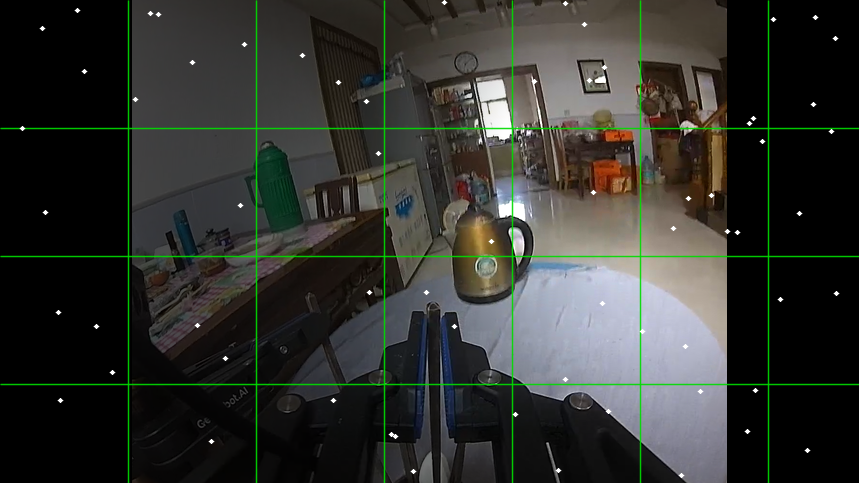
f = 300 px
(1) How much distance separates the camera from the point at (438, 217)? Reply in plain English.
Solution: About 3.12 meters.
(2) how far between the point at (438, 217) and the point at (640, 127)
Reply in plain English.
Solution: About 3.62 meters, straight-line.
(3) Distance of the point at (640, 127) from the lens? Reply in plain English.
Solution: 3.55 meters, roughly.
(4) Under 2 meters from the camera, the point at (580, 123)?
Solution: No.
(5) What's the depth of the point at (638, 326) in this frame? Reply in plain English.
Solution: 0.46 meters.
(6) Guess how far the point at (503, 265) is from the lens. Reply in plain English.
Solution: It's 0.67 meters away.
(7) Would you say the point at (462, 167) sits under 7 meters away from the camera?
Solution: Yes.
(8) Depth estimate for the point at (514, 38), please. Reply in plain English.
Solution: I'd say 3.60 meters.
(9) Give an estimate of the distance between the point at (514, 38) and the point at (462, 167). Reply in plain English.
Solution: Best guess: 2.28 meters.
